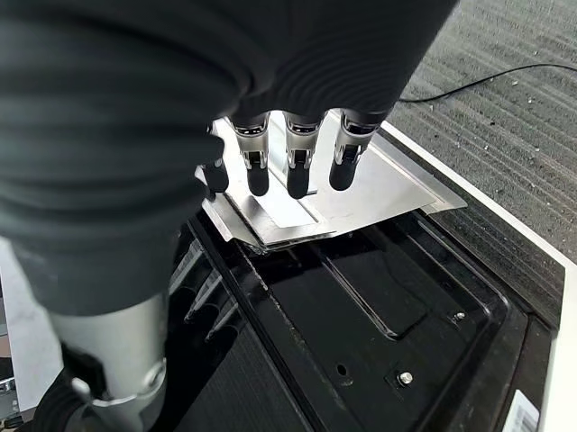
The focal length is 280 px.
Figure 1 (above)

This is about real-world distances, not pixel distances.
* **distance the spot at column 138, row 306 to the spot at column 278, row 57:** 0.064 meters
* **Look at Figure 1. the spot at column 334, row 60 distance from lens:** 0.065 meters
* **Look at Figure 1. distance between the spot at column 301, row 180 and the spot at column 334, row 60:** 0.109 meters
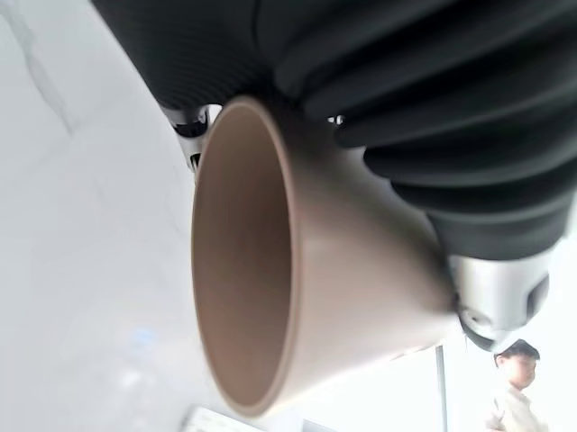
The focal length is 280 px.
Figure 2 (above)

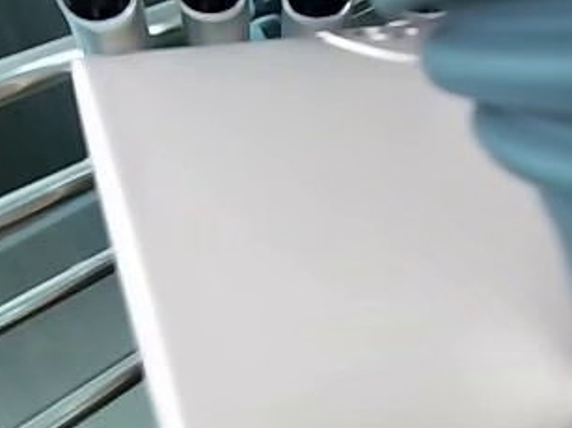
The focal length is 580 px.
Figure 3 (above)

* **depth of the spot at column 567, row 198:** 0.064 meters
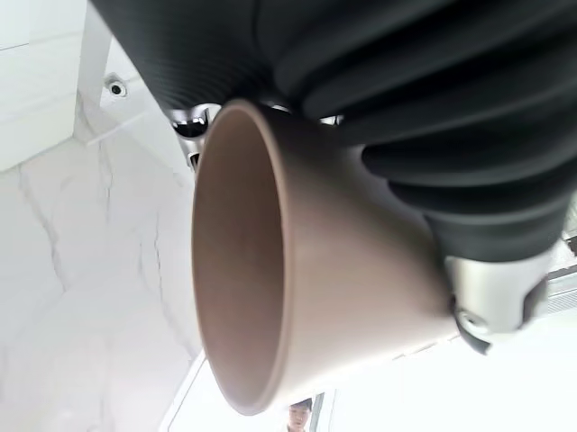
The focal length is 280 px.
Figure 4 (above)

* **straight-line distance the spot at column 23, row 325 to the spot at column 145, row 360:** 0.262 meters
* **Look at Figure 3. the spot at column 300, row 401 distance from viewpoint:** 0.074 meters
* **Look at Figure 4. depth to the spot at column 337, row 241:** 0.068 meters
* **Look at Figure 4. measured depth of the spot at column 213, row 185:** 0.119 meters
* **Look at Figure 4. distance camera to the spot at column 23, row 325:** 0.587 meters
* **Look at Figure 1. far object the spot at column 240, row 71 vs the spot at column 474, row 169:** The spot at column 474, row 169
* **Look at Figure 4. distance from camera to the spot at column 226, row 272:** 0.133 meters
